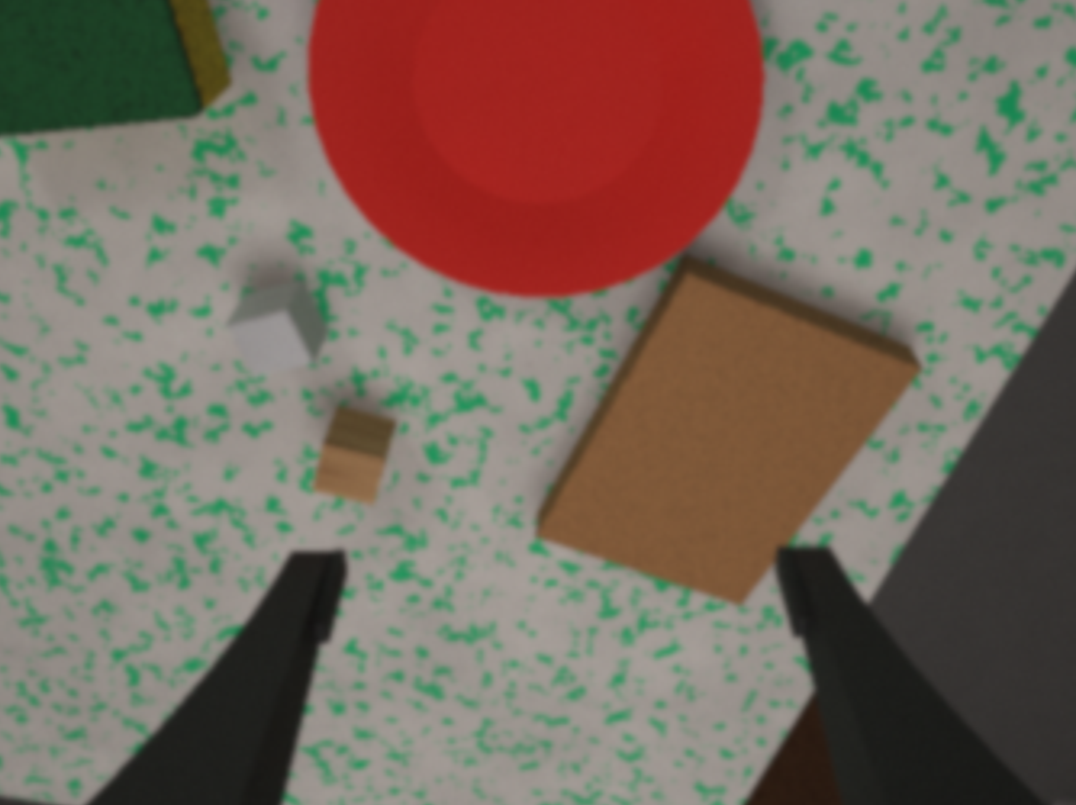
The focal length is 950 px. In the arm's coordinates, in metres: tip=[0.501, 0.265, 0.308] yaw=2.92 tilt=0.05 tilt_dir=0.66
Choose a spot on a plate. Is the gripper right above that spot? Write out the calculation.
Plate: at (536, 72)
Where the gripper would land: (579, 75)
Gap right in the image ≈ -0.018 m
Gap up in the image ≈ 0.001 m
Image right, in the arm's axes = (cos(yaw), sin(yaw)) = (cos(2.92), sin(2.92)) = (-0.976, 0.220)
Image up, in the arm's axes = (-sin(yaw), cos(yaw)) = (-0.220, -0.976)
Move = gap right × image right + gap up × image up = -0.018 × (-0.976, 0.220) + 0.001 × (-0.220, -0.976) = (0.017, -0.005) m
Target = tip + move = (0.501, 0.265) + (0.017, -0.005) = (0.518, 0.260) m
Length of the move = √(0.017² + (-0.005)²) = 0.018 m
Lined up (within 0.02 m)? 0.018 < 0.02, so yes
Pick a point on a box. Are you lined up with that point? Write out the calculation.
Box: at (723, 433)
Where the gripper would land: (579, 75)
Gap right in the image ≈ 0.072 m
Gap up in the image ≈ -0.173 m
Image right, in the arm's axes = (cos(yaw), sin(yaw)) = (cos(2.92), sin(2.92)) = (-0.976, 0.220)
Image up, in the arm's axes = (-sin(yaw), cos(yaw)) = (-0.220, -0.976)
Move = gap right × image right + gap up × image up = 0.072 × (-0.976, 0.220) + (-0.173) × (-0.220, -0.976) = (-0.032, 0.185) m
Target = tip + move = (0.501, 0.265) + (-0.032, 0.185) = (0.469, 0.450) m
Length of the move = √((-0.032)² + 0.185²) = 0.188 m
Lined up (within 0.02 m)? 0.188 ≥ 0.02, so no
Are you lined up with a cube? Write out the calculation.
Cube: at (278, 326)
Where the gripper would land: (579, 75)
Gap right in the image ≈ -0.135 m
Gap up in the image ≈ -0.108 m
Image right, in the arm's axes = (cos(yaw), sin(yaw)) = (cos(2.92), sin(2.92)) = (-0.976, 0.220)
Image up, in the arm's axes = (-sin(yaw), cos(yaw)) = (-0.220, -0.976)
Move = gap right × image right + gap up × image up = -0.135 × (-0.976, 0.220) + (-0.108) × (-0.220, -0.976) = (0.156, 0.076) m
Target = tip + move = (0.501, 0.265) + (0.156, 0.076) = (0.657, 0.341) m
Length of the move = √(0.156² + 0.076²) = 0.174 m
Lined up (within 0.02 m)? 0.174 ≥ 0.02, so no
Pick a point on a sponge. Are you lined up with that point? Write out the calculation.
Sponge: at (53, 27)
Where the gripper would land: (579, 75)
Gap right in the image ≈ -0.194 m
Gap up in the image ≈ 0.028 m
Image right, in the arm's axes = (cos(yaw), sin(yaw)) = (cos(2.92), sin(2.92)) = (-0.976, 0.220)
Image up, in the arm's axes = (-sin(yaw), cos(yaw)) = (-0.220, -0.976)
Move = gap right × image right + gap up × image up = -0.194 × (-0.976, 0.220) + 0.028 × (-0.220, -0.976) = (0.183, -0.070) m
Target = tip + move = (0.501, 0.265) + (0.183, -0.070) = (0.684, 0.195) m
Length of the move = √(0.183² + (-0.070)²) = 0.196 m
Lined up (within 0.02 m)? 0.196 ≥ 0.02, so no
